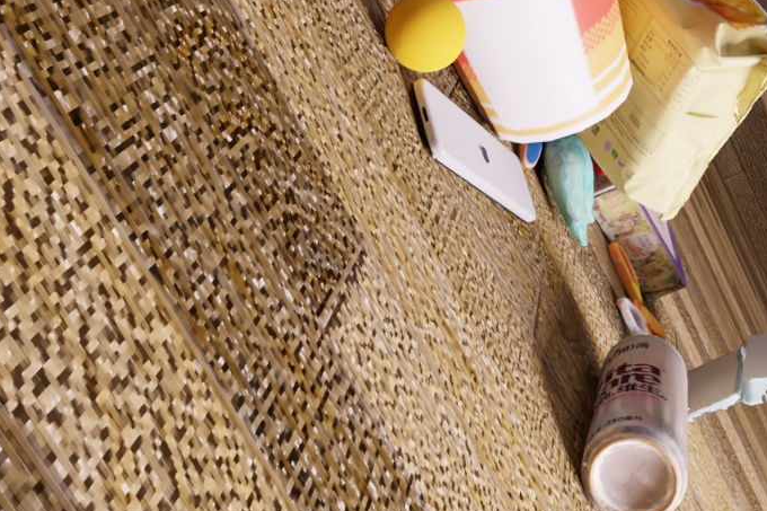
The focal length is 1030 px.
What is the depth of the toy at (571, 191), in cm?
74.0
